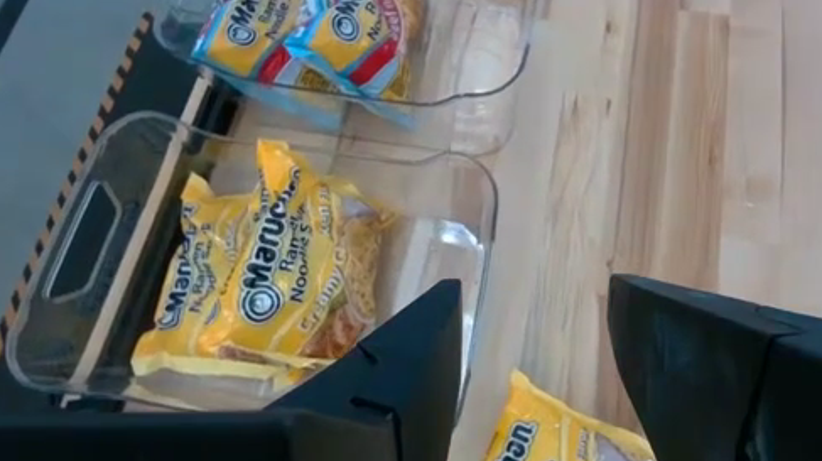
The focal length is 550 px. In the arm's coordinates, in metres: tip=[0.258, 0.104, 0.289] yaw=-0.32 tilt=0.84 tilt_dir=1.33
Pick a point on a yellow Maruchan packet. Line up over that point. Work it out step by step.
Yellow Maruchan packet: pixel (566, 458)
Going straight down, the gripper lands at: (541, 435)
Gap right in the picture ≈ 0.014 m
Gap up in the picture ≈ -0.013 m
Picture right, in the arm's axes = (cos(yaw), sin(yaw)) = (cos(-0.32), sin(-0.32)) = (0.949, -0.315)
Picture up, in the arm's axes = (-sin(yaw), cos(yaw)) = (0.315, 0.949)
Move = gap right × picture right + gap up × picture up = 0.014 × (0.949, -0.315) + (-0.013) × (0.315, 0.949) = (0.009, -0.017) m
Target = tip + move = (0.258, 0.104) + (0.009, -0.017) = (0.267, 0.087) m
Length of the move = √(0.009² + (-0.017)²) = 0.019 m
Lined up to begin with (within 0.02 m)? 0.019 < 0.02, so yes
